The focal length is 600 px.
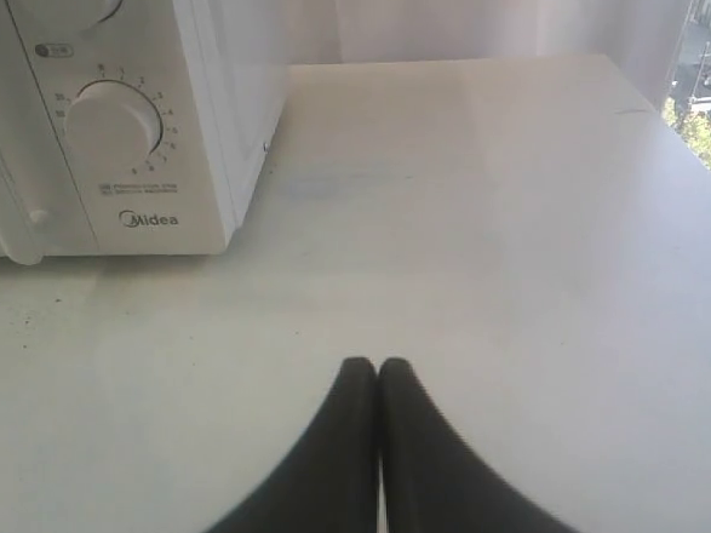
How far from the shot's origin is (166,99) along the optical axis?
0.302 m

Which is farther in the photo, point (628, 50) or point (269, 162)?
point (628, 50)

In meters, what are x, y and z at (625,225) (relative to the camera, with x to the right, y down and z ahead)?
(0.177, -0.027, 0.391)

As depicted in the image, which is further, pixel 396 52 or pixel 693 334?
pixel 396 52

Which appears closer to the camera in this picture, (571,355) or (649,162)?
(571,355)

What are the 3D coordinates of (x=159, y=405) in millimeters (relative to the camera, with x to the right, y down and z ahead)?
(-91, 64, 283)

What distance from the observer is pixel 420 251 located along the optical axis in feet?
1.234

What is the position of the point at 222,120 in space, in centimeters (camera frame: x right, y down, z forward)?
(-7.9, -8.6, 35.3)

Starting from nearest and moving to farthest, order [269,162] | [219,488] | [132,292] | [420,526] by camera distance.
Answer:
[420,526] → [219,488] → [132,292] → [269,162]

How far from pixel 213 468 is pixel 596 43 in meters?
0.685

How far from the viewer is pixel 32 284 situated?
0.355 meters

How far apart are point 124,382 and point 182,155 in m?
0.120

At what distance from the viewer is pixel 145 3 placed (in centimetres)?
27.6

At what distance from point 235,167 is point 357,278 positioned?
0.107m

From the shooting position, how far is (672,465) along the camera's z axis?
0.814ft

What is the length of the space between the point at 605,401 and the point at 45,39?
31.3 cm

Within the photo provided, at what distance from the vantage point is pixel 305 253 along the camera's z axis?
1.236 ft

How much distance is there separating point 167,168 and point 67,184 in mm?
59

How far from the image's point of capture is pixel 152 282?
35.5cm

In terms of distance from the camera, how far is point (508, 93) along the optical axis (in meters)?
0.587

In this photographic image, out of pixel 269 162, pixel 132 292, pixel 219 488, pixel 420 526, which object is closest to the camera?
pixel 420 526

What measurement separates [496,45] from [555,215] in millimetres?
403

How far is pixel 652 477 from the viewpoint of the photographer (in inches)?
9.62
